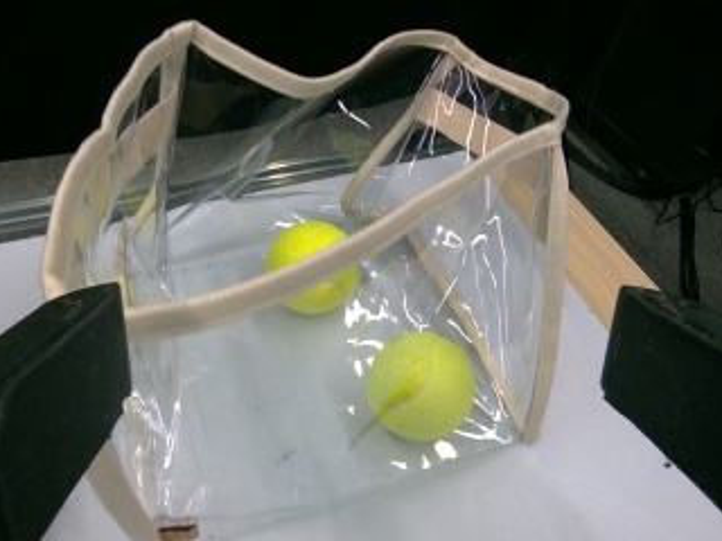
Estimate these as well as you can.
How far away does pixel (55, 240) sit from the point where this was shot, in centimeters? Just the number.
12.4
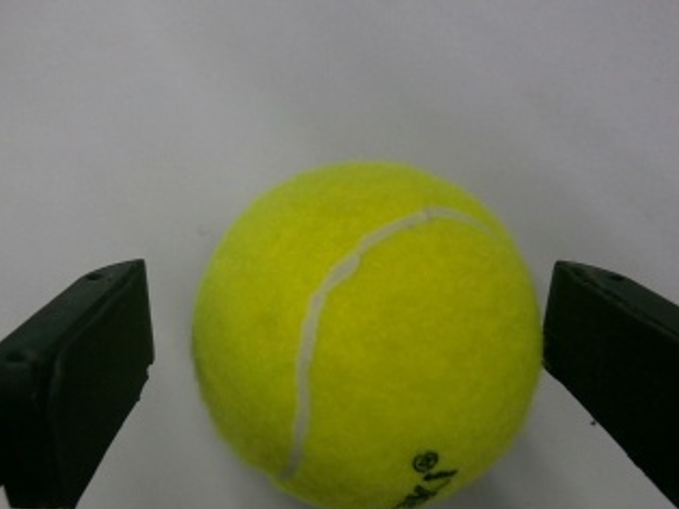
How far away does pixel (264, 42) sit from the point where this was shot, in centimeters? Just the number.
14.8
